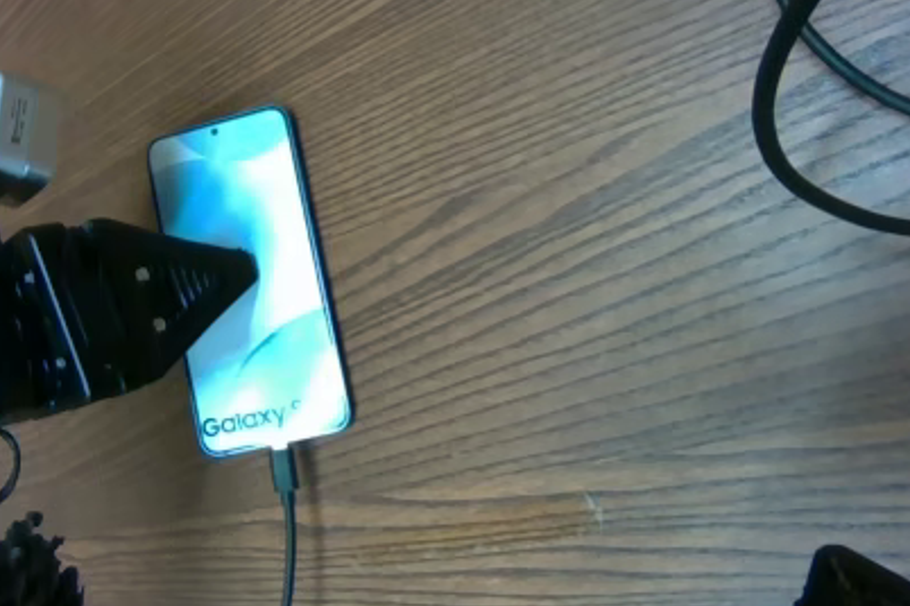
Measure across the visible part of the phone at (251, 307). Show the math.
Actual size ≈ 16.6 cm
Edges: (214, 123), (280, 446)
Apparent size = √((280 - 214)² + (446 - 123)²) = 330 px
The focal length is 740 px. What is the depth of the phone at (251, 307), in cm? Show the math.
Distance from the camera = focal length × actual size / apparent size = 740 × 16.6 / 330 = 37.2 cm
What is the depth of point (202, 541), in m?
0.406
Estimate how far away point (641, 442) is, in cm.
27.9
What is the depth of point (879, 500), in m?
0.240
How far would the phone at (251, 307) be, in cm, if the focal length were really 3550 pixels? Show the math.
Distance from the camera = focal length × actual size / apparent size = 3550 × 16.6 / 330 = 178.6 cm
